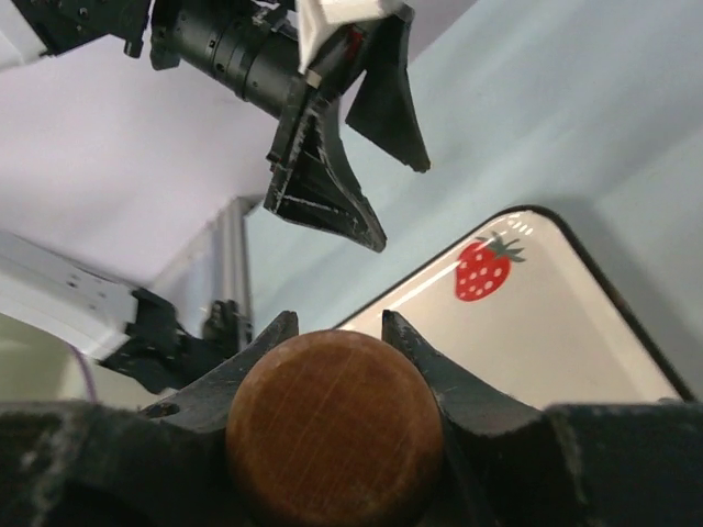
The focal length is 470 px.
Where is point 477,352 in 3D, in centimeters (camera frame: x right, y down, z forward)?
(9.5, 6.8, 35.8)

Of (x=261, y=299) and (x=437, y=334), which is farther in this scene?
(x=261, y=299)

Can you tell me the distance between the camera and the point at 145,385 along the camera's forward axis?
1.673 ft

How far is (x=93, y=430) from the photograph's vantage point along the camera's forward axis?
4.3cm

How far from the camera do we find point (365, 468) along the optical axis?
0.082 m

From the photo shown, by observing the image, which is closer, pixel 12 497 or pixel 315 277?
pixel 12 497

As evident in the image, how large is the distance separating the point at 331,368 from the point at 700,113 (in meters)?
0.364

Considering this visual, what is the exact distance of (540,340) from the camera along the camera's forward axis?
0.330m

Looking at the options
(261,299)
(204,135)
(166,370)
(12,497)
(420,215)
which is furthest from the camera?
(204,135)

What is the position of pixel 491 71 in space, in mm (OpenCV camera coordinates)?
(145, -199, 491)

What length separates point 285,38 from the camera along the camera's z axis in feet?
0.961

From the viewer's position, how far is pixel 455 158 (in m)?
0.472

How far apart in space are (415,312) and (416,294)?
0.016 m

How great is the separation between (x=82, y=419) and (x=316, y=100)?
227 mm

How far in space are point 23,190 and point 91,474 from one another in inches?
32.36

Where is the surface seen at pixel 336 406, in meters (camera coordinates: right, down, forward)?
(-0.003, 0.025, 0.083)

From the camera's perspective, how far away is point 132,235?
0.808m

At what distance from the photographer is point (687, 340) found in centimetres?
27.4

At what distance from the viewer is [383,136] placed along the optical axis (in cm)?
37.7

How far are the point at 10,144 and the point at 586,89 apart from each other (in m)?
0.716

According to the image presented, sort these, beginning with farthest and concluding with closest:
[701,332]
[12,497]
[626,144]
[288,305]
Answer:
[288,305] → [626,144] → [701,332] → [12,497]

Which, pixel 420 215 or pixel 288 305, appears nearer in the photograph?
pixel 420 215

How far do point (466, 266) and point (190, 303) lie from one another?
0.480 meters
